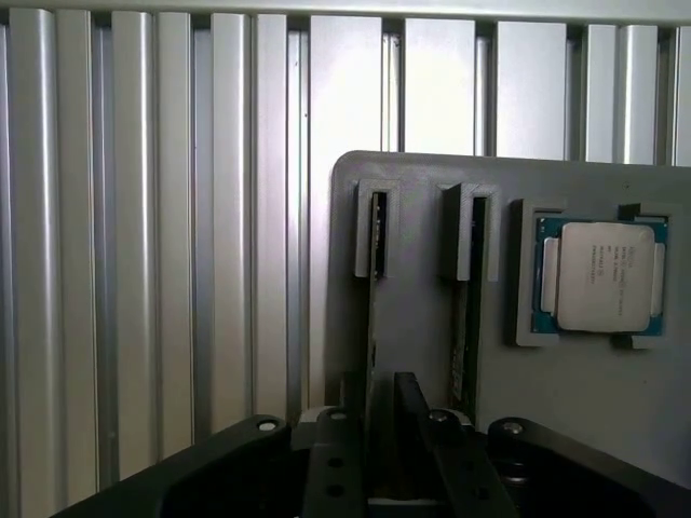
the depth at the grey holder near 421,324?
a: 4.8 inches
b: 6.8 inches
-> b
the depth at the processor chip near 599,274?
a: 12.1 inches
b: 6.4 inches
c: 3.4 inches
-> b
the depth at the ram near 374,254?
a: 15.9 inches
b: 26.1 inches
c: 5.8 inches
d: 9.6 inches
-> c
